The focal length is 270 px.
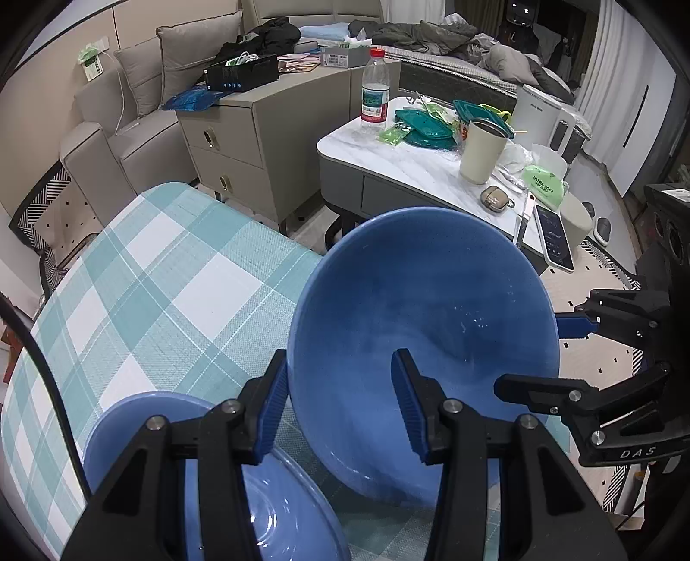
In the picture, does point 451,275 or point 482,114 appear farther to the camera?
point 482,114

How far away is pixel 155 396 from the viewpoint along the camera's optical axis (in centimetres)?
10.2

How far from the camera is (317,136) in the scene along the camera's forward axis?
24.59 inches

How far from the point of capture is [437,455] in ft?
0.205

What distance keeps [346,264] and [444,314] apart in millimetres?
88

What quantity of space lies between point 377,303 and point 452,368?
0.256ft

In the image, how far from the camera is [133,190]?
72.8 cm

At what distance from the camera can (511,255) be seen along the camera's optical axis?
14.3cm

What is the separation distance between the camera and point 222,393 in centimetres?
19.4

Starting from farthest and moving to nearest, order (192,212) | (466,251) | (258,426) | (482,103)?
(482,103), (192,212), (466,251), (258,426)

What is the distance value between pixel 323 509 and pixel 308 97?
2.314ft

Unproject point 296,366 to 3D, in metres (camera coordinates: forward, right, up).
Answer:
(0.110, -0.020, -0.034)

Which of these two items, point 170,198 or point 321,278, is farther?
point 170,198

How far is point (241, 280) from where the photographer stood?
0.816 feet

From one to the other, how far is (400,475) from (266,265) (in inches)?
8.57

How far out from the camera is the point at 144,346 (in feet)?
0.680

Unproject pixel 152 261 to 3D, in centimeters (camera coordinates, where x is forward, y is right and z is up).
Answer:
(26.0, -23.1, 3.1)
